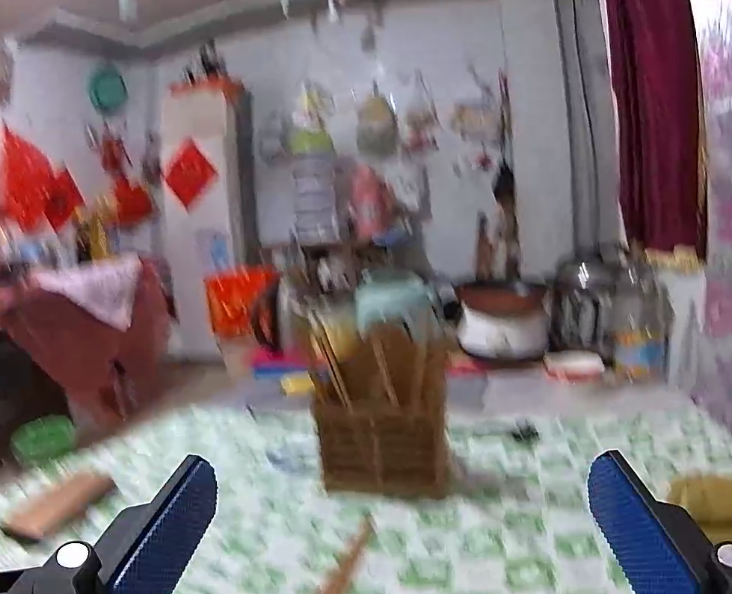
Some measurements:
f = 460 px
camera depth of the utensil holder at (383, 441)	0.49 m
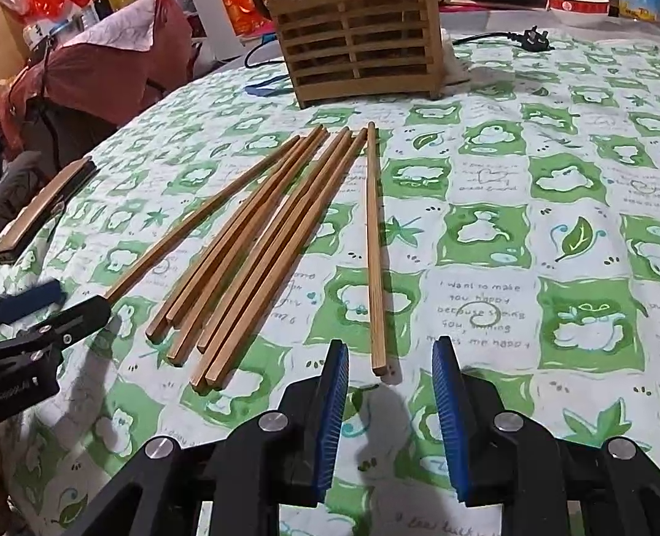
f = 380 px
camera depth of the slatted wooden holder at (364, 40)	0.29 m
